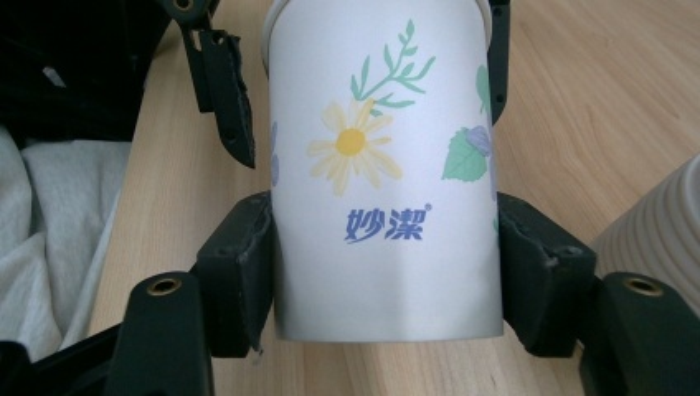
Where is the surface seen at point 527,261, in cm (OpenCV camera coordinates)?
(3.5, 1.3, 7.1)

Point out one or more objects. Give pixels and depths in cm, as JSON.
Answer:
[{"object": "cup", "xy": [383, 165], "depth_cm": 7.0}]

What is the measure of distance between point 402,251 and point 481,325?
0.072ft

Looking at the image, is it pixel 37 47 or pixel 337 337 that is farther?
pixel 37 47

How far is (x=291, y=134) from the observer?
0.247 feet

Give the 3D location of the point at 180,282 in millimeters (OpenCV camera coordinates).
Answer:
(-30, 15, 64)

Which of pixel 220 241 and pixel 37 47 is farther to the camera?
pixel 37 47

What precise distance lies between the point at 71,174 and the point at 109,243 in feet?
0.241

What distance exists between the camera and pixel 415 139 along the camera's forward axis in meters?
0.070

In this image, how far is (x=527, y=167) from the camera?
0.806 feet

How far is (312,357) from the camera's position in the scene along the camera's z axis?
0.605ft

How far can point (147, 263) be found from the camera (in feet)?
0.712

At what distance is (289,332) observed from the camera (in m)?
0.075

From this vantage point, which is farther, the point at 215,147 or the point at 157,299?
the point at 215,147

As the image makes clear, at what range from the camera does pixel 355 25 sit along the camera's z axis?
2.83 inches

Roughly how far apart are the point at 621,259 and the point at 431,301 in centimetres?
12.6

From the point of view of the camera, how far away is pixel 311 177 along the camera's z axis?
0.240 ft
